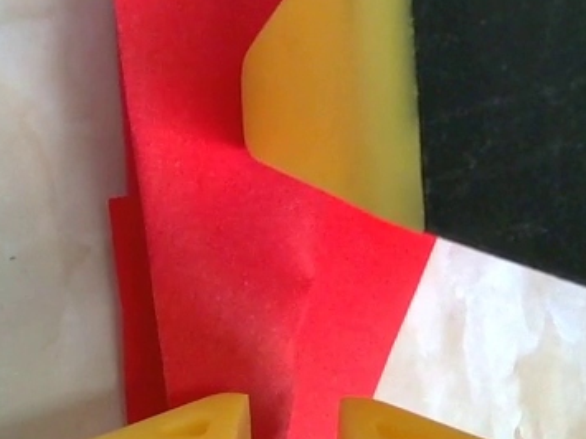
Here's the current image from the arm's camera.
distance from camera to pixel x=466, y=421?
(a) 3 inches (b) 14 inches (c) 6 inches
c
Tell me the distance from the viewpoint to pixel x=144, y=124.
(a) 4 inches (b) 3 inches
a
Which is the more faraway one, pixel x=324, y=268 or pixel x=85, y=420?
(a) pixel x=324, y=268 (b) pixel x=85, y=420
a
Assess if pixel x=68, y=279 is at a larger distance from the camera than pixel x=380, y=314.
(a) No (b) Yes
a
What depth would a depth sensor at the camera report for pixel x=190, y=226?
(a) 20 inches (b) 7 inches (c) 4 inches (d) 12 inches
c
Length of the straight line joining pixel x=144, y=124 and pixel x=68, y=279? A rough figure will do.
1 inch
